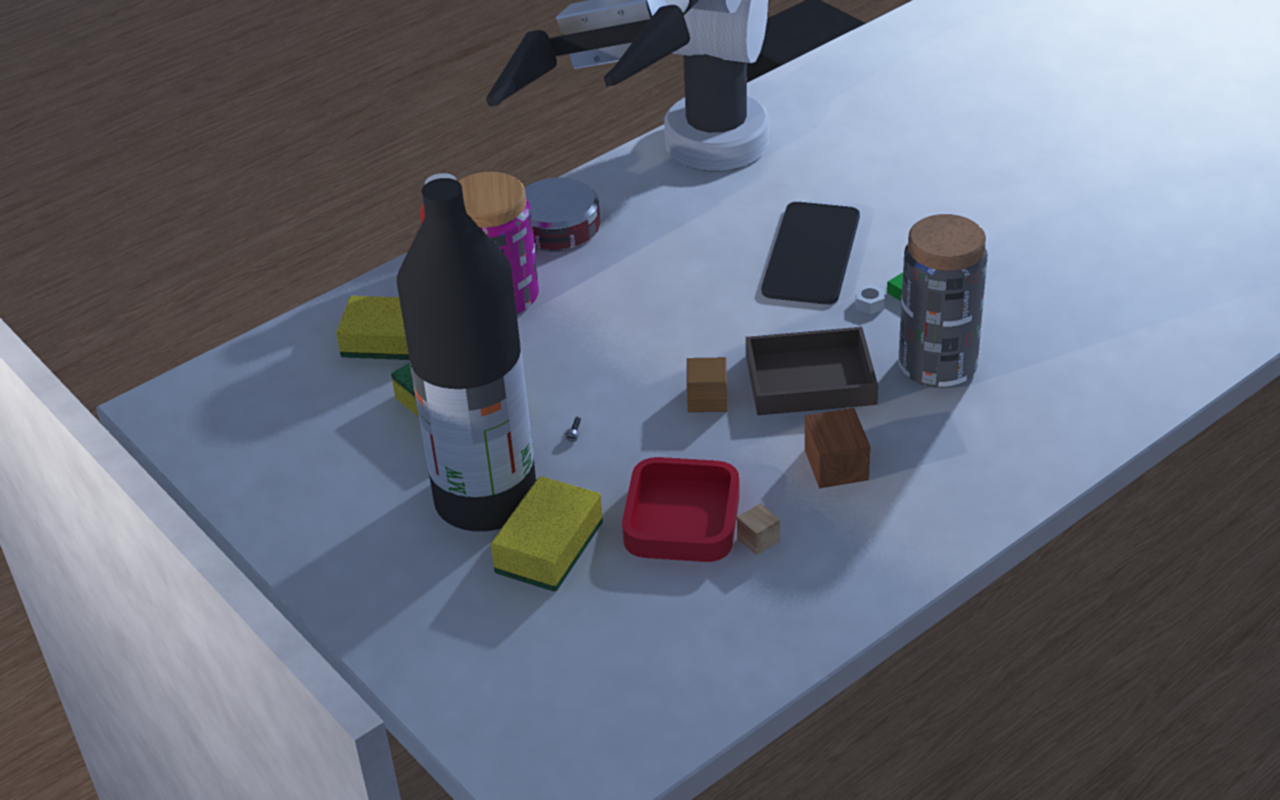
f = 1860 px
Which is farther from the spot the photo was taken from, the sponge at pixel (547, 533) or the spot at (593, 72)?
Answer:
the spot at (593, 72)
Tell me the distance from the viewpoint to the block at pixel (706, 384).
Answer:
approximately 1.62 m
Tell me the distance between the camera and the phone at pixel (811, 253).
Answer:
approximately 1.79 m
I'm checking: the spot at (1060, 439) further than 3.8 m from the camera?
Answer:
nope
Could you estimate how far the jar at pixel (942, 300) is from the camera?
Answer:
approximately 1.58 m
